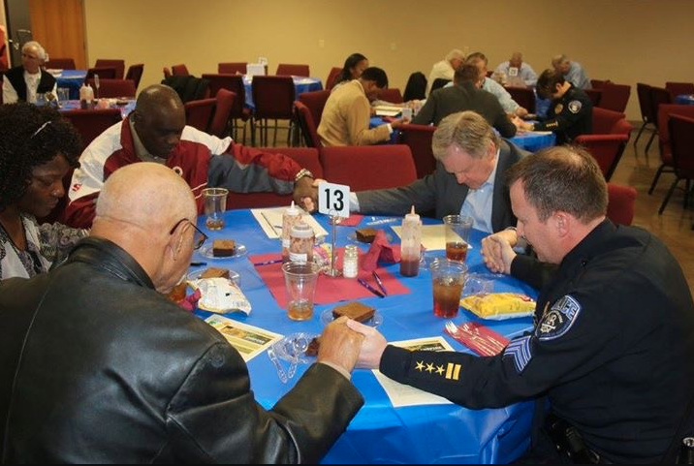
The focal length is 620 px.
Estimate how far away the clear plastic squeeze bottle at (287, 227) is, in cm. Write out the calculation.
Endpoints: (299, 208), (283, 259)
Actual span ≈ 19.5 cm
Span in pixels = sqrt((299 - 283)^2 + (259 - 208)^2) = 53 px
Distance = focal length * actual span / span in pixels = 620 * 19.5 / 53 = 228.1 cm
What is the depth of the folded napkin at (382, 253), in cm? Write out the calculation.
Endpoints: (379, 230), (379, 267)
Actual span ≈ 13.8 cm
Span in pixels = 267 - 230 = 37 px
Distance = focal length * actual span / span in pixels = 620 * 13.8 / 37 = 231.2 cm
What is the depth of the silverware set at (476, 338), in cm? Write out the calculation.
Endpoints: (446, 322), (501, 350)
Actual span ≈ 17.6 cm
Span in pixels = sqrt((501 - 446)^2 + (350 - 322)^2) = 62 px
Distance = focal length * actual span / span in pixels = 620 * 17.6 / 62 = 176.0 cm
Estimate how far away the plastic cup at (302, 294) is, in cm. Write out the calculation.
Endpoints: (299, 262), (299, 320)
Actual span ≈ 17.3 cm
Span in pixels = 320 - 262 = 58 px
Distance = focal length * actual span / span in pixels = 620 * 17.3 / 58 = 184.9 cm
